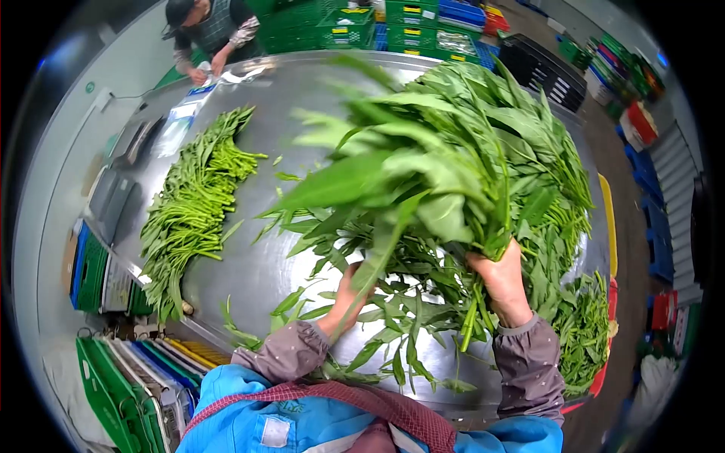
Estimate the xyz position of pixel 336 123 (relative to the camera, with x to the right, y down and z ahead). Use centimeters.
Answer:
(-2.0, -11.6, 22.9)

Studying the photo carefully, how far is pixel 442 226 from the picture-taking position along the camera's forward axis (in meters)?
0.159

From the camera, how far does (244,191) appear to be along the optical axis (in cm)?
60.9

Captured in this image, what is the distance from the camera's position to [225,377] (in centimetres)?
20.9

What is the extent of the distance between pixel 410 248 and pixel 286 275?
0.953ft

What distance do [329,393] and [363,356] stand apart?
0.693 feet

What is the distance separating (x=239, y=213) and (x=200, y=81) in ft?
2.812

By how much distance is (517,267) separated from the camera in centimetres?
23.2

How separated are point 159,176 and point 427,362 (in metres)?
1.167

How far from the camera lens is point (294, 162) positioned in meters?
0.624

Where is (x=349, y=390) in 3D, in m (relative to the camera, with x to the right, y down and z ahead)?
(-0.008, 0.223, 0.271)

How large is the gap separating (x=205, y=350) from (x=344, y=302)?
1.269m

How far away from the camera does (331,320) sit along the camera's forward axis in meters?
0.356

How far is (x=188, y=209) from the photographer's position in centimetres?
50.3

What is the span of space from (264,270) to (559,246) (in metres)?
0.684

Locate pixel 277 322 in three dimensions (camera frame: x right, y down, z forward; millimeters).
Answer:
(-179, 210, 485)

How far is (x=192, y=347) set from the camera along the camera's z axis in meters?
1.002

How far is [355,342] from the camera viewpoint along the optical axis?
1.509ft
